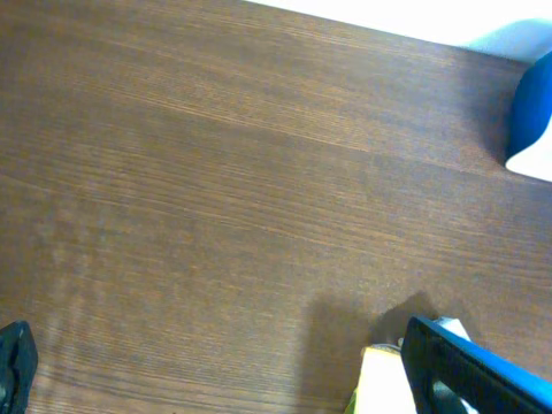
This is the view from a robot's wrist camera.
Question: If the hand keeps moving straight where it points, how far until the fingertips are level with the glowing blue-rimmed scanner? Give it in millimetres. Just the number.
Answer: 270

Question: Need the left-right offset of the glowing blue-rimmed scanner wrt the fingertips. Give it in millimetres.
Answer: 302 right

